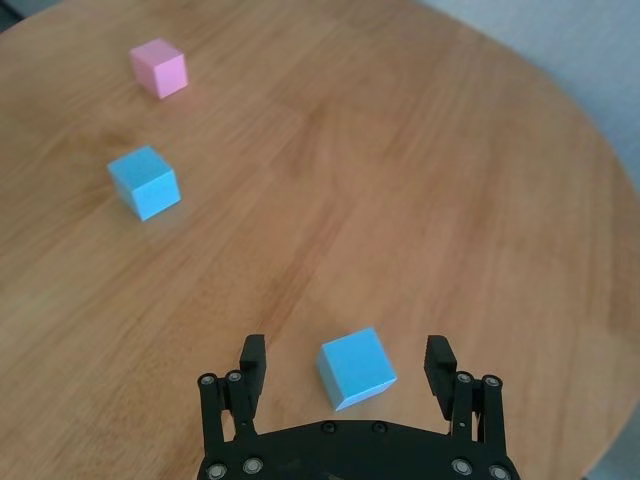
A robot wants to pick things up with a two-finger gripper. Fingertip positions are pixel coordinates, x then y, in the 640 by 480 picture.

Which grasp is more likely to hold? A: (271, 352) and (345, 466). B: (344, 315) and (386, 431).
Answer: B

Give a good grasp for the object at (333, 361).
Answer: [[305, 391], [390, 358]]

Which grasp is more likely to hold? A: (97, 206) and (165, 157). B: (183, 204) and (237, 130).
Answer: A

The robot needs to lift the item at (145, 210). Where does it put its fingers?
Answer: [[111, 210], [180, 174]]

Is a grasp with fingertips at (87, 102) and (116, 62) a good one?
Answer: No

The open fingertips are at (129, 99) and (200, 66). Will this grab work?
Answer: Yes

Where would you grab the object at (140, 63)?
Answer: [[126, 98], [196, 62]]

